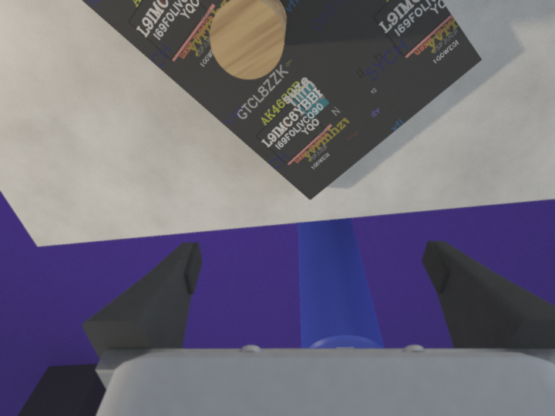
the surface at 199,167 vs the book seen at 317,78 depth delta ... 6.0 centimeters
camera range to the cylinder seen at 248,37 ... 12.3 centimeters
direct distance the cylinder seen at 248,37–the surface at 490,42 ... 17.3 centimeters
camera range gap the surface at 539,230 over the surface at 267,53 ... 128.0 centimeters
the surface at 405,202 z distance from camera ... 27.8 centimeters
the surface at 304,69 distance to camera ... 20.5 centimeters
